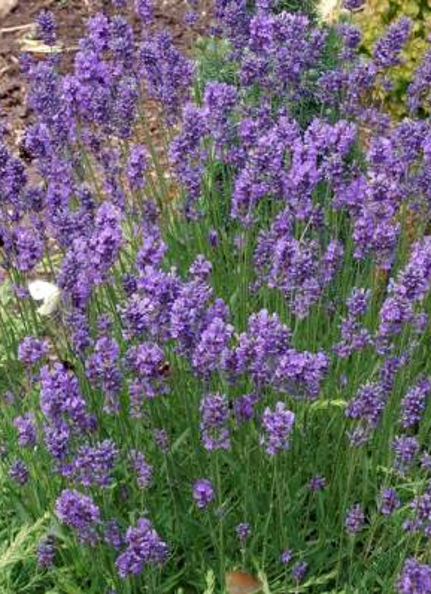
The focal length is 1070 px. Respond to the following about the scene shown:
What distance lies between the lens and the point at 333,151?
8.57 feet

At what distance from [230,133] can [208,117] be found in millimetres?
127

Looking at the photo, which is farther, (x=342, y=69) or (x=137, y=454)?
(x=342, y=69)

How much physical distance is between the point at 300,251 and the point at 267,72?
883 millimetres

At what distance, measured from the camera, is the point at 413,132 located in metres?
2.62

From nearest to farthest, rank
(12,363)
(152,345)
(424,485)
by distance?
(152,345) < (424,485) < (12,363)

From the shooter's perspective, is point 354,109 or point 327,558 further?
point 354,109

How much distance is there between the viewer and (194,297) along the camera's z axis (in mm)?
1980

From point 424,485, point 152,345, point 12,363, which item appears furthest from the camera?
point 12,363

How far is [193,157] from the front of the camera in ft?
9.16

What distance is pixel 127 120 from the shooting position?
2.86 meters

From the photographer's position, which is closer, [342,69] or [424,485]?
[424,485]

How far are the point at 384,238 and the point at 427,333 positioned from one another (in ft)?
2.01

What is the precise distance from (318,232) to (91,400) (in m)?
0.76

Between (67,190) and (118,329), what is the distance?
1.27 ft

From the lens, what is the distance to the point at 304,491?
2.40 metres

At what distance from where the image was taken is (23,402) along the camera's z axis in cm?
274

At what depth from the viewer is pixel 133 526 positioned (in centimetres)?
210

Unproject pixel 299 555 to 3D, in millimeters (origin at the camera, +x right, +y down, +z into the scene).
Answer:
(180, 559, 2321)

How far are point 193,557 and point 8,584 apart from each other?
0.42m

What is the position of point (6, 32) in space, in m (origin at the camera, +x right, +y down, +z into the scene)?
(-1.04, -1.32, 5.30)

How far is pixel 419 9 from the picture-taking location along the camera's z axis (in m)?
3.87

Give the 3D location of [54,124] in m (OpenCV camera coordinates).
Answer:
(-0.41, -0.44, 2.71)
